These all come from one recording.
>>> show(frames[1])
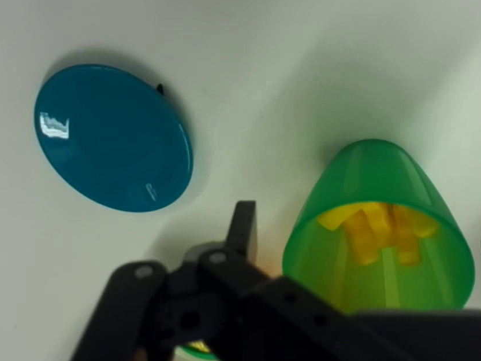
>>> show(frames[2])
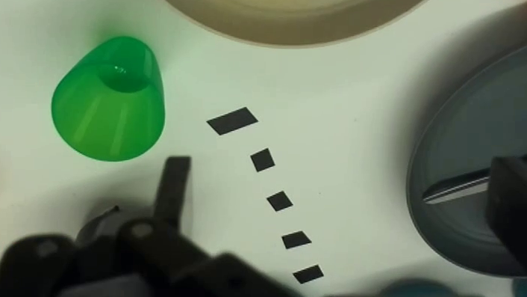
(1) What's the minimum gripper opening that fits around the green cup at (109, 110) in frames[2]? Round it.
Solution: approx. 0.09 metres
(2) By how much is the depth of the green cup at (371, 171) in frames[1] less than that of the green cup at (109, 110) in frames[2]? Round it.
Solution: 0.20 metres
